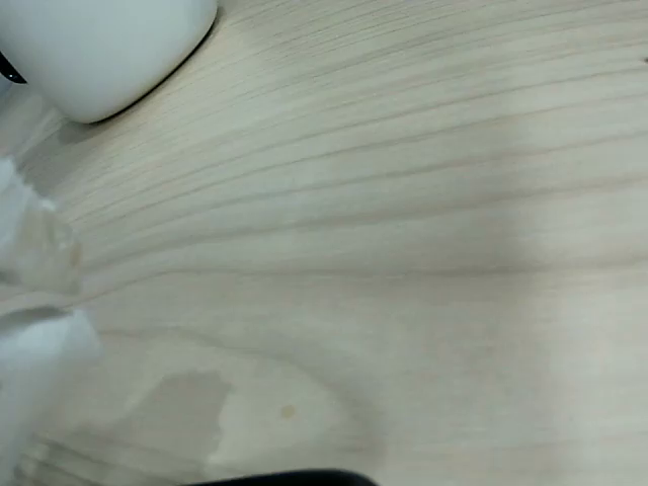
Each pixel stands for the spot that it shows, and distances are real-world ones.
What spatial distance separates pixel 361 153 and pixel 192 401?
0.054 metres

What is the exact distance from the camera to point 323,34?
156mm

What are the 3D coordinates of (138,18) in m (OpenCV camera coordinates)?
(-0.072, -0.080, 0.176)

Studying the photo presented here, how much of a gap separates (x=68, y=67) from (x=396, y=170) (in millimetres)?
136

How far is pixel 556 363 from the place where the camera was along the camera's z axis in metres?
0.067

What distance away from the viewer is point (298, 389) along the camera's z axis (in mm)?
83

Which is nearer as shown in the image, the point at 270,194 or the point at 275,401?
the point at 275,401

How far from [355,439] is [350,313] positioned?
0.020 metres

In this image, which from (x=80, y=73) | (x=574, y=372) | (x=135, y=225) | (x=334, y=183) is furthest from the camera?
(x=80, y=73)

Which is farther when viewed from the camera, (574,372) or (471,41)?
(471,41)

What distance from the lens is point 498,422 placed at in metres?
0.066

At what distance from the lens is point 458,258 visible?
0.084 m

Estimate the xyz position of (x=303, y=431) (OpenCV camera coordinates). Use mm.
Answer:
(-6, 23, 78)

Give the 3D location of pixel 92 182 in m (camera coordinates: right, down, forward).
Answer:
(-0.082, -0.024, 0.174)

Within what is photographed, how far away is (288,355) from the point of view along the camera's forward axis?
0.088 meters

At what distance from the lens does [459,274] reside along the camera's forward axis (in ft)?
0.270

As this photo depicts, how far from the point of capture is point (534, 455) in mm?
61

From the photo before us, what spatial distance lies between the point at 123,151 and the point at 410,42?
0.099 metres

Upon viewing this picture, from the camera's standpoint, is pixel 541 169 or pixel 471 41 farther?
pixel 471 41

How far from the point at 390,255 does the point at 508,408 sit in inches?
1.30

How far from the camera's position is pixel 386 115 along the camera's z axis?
0.376ft

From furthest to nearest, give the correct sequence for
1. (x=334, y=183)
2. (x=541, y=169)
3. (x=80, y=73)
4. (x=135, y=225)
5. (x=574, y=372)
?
(x=80, y=73) > (x=135, y=225) > (x=334, y=183) > (x=541, y=169) > (x=574, y=372)

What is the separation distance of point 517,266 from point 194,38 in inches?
6.38
